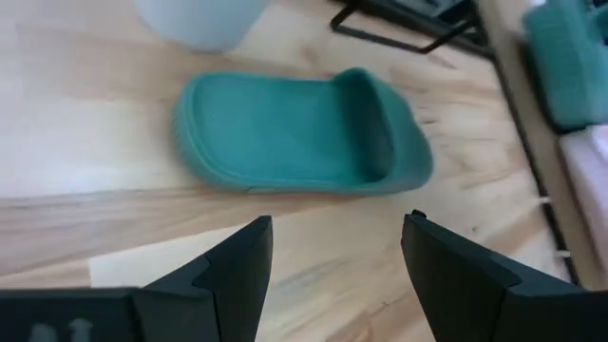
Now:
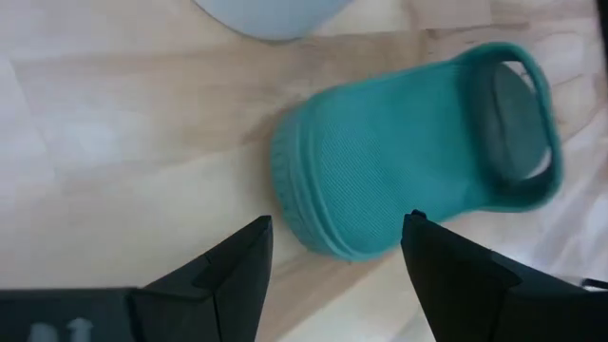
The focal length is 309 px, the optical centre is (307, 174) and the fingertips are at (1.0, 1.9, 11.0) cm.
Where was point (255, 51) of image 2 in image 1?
[179, 54]
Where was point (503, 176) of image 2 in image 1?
[376, 166]
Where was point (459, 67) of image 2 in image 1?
[333, 87]
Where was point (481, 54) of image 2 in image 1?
[345, 77]
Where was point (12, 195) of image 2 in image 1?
out of view
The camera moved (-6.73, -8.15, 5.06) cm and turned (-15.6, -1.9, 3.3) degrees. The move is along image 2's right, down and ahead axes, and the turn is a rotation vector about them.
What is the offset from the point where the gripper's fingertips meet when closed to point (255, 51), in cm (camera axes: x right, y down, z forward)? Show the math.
Same point in image 1: (179, 54)
Lens distortion: small
Corrected for the turn = (179, 54) rotated by (15.6, 1.9, -3.3) degrees = (162, -45)
Parallax in y = -45 - 51 = -96 px
Pixels from centre = -45 - 174 = -219 px
Depth = (focal length · move down - pixels from centre · move ahead) / parallax = (309 · (-8.15) - (-219) · 5.06) / (-96) = (-2518.35 - (-1108.14)) / (-96) = -1410.21 / (-96) = 14.7 cm
Right of the camera = (x - centre x) · depth / focal length = (255 - 307) · 14.7 / 309 = -2.5 cm
Down from the camera = (y - centre y) · depth / focal length = (51 - 174) · 14.7 / 309 = -5.9 cm
Offset = (right, down, depth) - fingertips = (-2.5, -5.9, 14.7) - (1.0, 1.9, 11.0) = (-3.5, -7.8, 3.7) cm
Between the fingers? no
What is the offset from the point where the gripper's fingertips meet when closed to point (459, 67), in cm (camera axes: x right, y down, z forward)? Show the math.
Same point in image 1: (333, 87)
Lens distortion: small
Corrected for the turn = (333, 87) rotated by (15.6, 1.9, -3.3) degrees = (339, -16)
Parallax in x = 339 - 459 = -120 px
Pixels from centre = 339 - 307 = 32 px
Depth = (focal length · move right - pixels from centre · move ahead) / parallax = (309 · (-6.73) - 32 · 5.06) / (-120) = (-2079.57 - 161.92) / (-120) = -2241.49 / (-120) = 18.7 cm
Right of the camera = (x - centre x) · depth / focal length = (459 - 307) · 18.7 / 309 = 9.2 cm
Down from the camera = (y - centre y) · depth / focal length = (67 - 174) · 18.7 / 309 = -6.5 cm
Offset = (right, down, depth) - fingertips = (9.2, -6.5, 18.7) - (1.0, 1.9, 11.0) = (8.2, -8.4, 7.7) cm
Between the fingers? no
